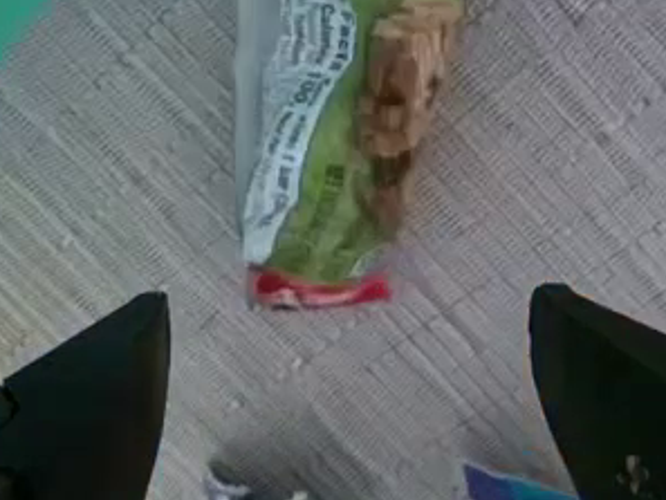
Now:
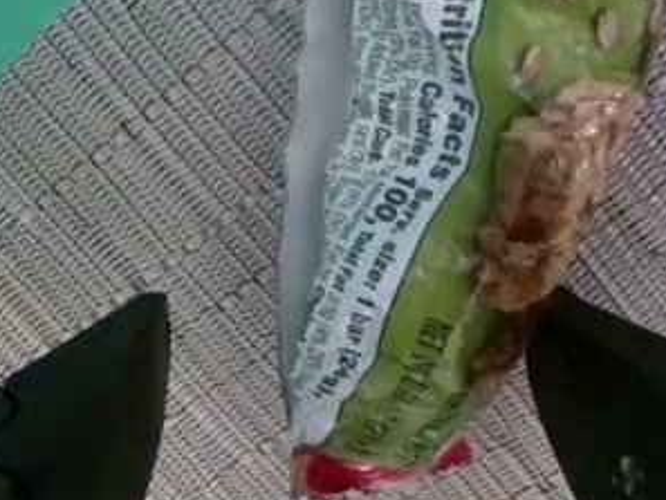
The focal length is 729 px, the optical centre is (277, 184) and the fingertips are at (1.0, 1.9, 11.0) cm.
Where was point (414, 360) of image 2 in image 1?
[323, 196]
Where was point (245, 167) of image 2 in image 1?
[207, 80]
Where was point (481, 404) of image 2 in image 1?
[381, 235]
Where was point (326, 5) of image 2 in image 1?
out of view
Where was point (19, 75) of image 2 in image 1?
[39, 24]
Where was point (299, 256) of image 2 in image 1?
[247, 139]
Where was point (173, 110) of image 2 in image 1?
[154, 44]
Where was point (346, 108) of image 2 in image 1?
[273, 29]
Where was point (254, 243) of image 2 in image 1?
[217, 138]
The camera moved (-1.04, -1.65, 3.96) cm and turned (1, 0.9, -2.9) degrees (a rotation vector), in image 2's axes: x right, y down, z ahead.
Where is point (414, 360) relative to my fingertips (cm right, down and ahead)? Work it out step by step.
In image 1: (323, 196)
Lens distortion: small
With the camera's turn undone = (323, 196) rotated by (-1, -0.9, 2.9) degrees = (311, 211)
Shift in y = 211 - 360 = -149 px
Pixels from centre = 211 - 184 = 27 px
Depth = (focal length * move down - pixels from centre * move ahead) / shift = (729 * (-1.65) - 27 * 3.96) / (-149) = (-1202.85 - 106.92) / (-149) = -1309.77 / (-149) = 8.8 cm
Right of the camera = (x - centre x) * depth / focal length = (414 - 277) * 8.8 / 729 = 1.7 cm
Down from the camera = (y - centre y) * depth / focal length = (360 - 184) * 8.8 / 729 = 2.1 cm
Offset = (right, down, depth) - fingertips = (1.7, 2.1, 8.8) - (1.0, 1.9, 11.0) = (0.7, 0.2, -2.2) cm
Between the fingers? yes
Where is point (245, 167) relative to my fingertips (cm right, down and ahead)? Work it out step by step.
In image 1: (207, 80)
Lens distortion: small
With the camera's turn undone = (207, 80) rotated by (-1, -0.9, 2.9) degrees = (201, 89)
Shift in y = 89 - 167 = -78 px
Pixels from centre = 89 - 184 = -95 px
Depth = (focal length * move down - pixels from centre * move ahead) / shift = (729 * (-1.65) - (-95) * 3.96) / (-78) = (-1202.85 - (-376.2)) / (-78) = -826.65 / (-78) = 10.6 cm
Right of the camera = (x - centre x) * depth / focal length = (245 - 277) * 10.6 / 729 = -0.5 cm
Down from the camera = (y - centre y) * depth / focal length = (167 - 184) * 10.6 / 729 = -0.2 cm
Offset = (right, down, depth) - fingertips = (-0.5, -0.2, 10.6) - (1.0, 1.9, 11.0) = (-1.5, -2.1, -0.4) cm
Between the fingers? no
